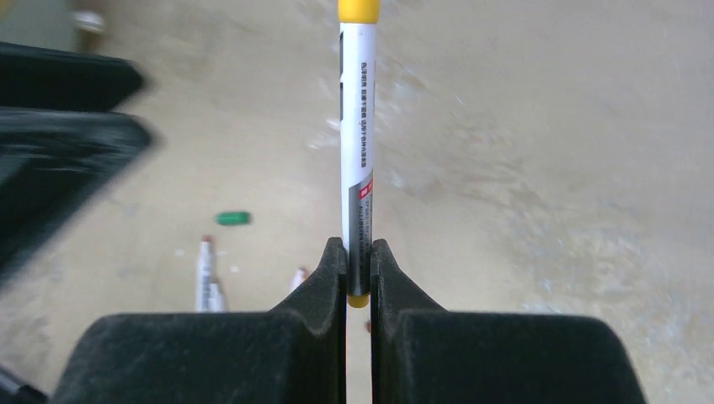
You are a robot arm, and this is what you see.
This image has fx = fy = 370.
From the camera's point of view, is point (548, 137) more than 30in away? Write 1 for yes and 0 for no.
0
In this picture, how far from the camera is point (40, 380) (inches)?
17.3in
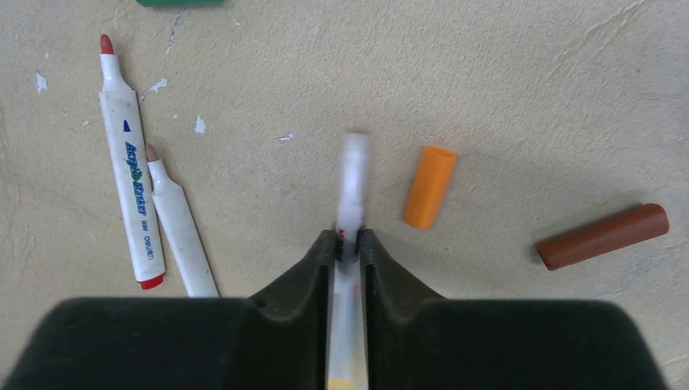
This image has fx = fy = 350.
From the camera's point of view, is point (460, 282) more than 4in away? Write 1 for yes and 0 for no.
1
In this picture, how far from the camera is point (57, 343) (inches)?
1.3in
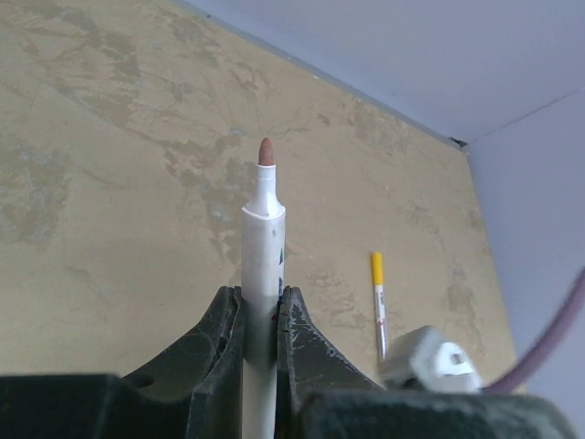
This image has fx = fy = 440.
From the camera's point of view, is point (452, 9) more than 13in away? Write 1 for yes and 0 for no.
1
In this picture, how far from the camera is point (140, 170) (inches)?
15.1in
